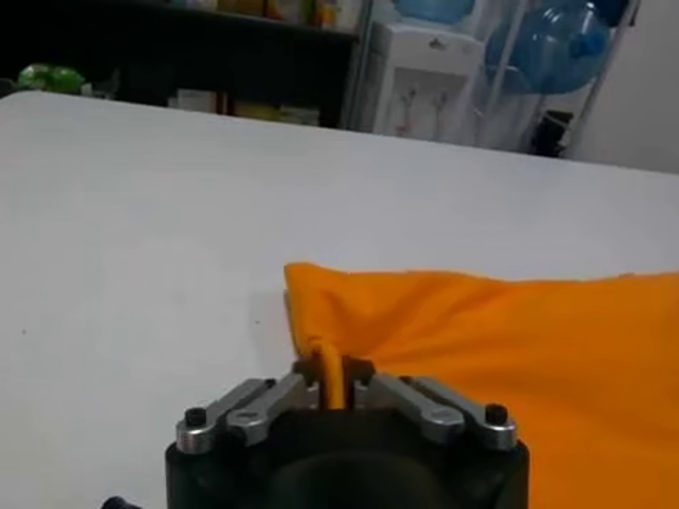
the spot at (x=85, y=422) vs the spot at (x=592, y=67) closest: the spot at (x=85, y=422)
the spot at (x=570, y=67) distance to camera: 4.6 feet
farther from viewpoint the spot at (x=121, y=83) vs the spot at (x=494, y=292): the spot at (x=121, y=83)
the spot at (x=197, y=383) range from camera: 0.7 feet
